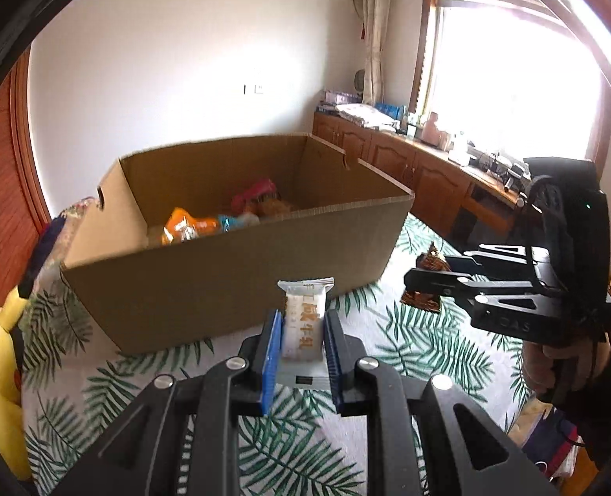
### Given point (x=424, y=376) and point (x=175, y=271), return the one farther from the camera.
Of point (x=424, y=376) and point (x=175, y=271), the one sitting further away is point (x=424, y=376).

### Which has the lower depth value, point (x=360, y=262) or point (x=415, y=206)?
Out of point (x=360, y=262) and point (x=415, y=206), closest to the camera is point (x=360, y=262).

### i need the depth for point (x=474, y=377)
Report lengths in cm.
Point (x=474, y=377) sits 19.3 centimeters from the camera.

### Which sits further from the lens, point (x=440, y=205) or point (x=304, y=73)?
For point (x=304, y=73) versus point (x=440, y=205), the deeper object is point (x=304, y=73).

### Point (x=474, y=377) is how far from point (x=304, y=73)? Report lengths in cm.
The real-world distance between point (x=304, y=73) and point (x=474, y=377) is approximately 224.9 centimeters.

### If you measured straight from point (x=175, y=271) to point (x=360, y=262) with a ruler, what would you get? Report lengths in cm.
Taking depth into account, point (x=175, y=271) and point (x=360, y=262) are 17.9 centimeters apart.

